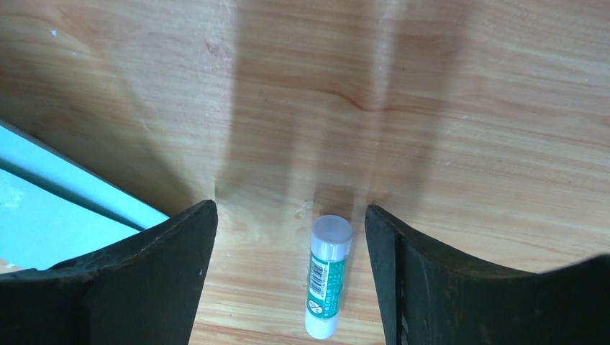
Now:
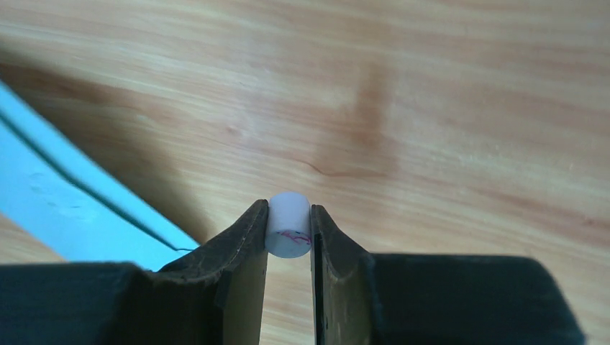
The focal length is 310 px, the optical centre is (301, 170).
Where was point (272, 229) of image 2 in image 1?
moved
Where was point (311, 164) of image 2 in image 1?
[345, 95]
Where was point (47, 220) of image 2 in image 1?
out of view
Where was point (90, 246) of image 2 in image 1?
[29, 238]
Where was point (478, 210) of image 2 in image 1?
[590, 149]
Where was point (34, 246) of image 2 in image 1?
out of view
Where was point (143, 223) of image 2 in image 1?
[97, 201]
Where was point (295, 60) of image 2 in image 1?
out of view
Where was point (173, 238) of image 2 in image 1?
[144, 218]
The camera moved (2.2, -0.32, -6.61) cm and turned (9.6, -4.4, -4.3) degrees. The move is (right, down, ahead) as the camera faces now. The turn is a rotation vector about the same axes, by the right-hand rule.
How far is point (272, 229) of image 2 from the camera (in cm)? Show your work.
In image 1: it moved, so can't triangulate
Depth ≈ 12.7 cm
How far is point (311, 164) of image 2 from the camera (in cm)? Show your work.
In image 1: (345, 95)
Lens distortion: small
Without the rotation = (345, 95) rotated by (-9.6, 4.4, 4.3) degrees = (372, 152)
Shift in x = 372 - 311 = 61 px
Pixels from centre = 372 - 301 = 71 px
Depth = (focal length × move right - pixels from centre × move ahead) / shift = (310 × 2.2 - 71 × (-6.61)) / 61 = (682 - (-469.31)) / 61 = 1151.31 / 61 = 18.9 cm
